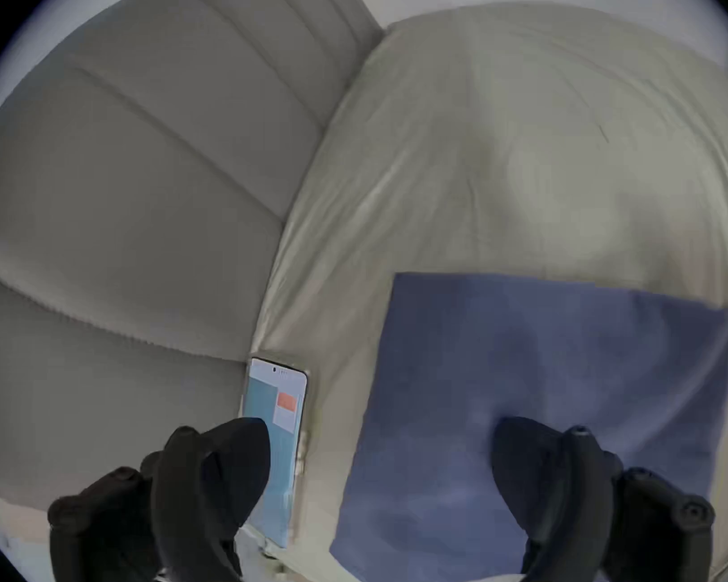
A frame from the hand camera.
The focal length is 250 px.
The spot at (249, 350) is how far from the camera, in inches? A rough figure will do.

I'd say 9 in.

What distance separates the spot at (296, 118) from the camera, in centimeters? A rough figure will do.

That's 27 cm.

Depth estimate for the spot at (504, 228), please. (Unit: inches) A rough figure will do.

Its depth is about 6 in.

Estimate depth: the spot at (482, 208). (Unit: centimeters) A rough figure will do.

The spot at (482, 208) sits about 17 cm away.

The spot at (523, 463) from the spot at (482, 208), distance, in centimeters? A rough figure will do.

Estimated: 17 cm.

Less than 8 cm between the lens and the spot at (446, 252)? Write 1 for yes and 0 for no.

0

